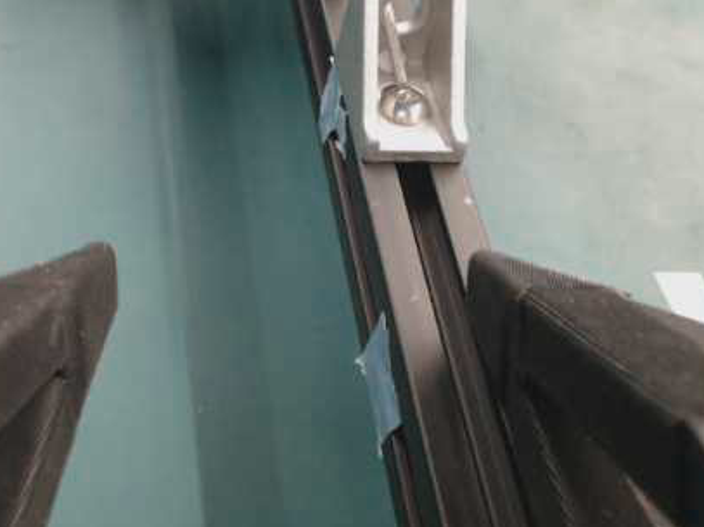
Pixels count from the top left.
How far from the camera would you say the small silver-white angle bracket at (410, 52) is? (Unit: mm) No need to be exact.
about 203 millimetres
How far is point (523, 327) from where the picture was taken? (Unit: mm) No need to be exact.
about 135 millimetres
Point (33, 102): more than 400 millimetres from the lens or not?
no
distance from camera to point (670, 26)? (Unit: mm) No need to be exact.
about 304 millimetres
